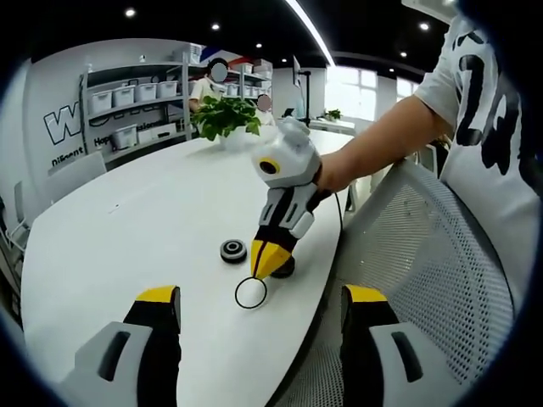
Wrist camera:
Query: What's the range from the camera to the spot at pixel x=142, y=96?
(A) 145.4 centimetres (B) 691.9 centimetres (C) 317.2 centimetres (D) 66.7 centimetres
Result: (A) 145.4 centimetres
Query: What's the distance from my viewpoint to the spot at pixel x=168, y=290?
(A) 2.3 centimetres (B) 1.2 centimetres (C) 9.0 centimetres (D) 4.5 centimetres
Result: (C) 9.0 centimetres
Query: the spot at pixel x=381, y=245 vs the spot at pixel x=241, y=71, which is further away
(A) the spot at pixel x=241, y=71 (B) the spot at pixel x=381, y=245
Result: (A) the spot at pixel x=241, y=71
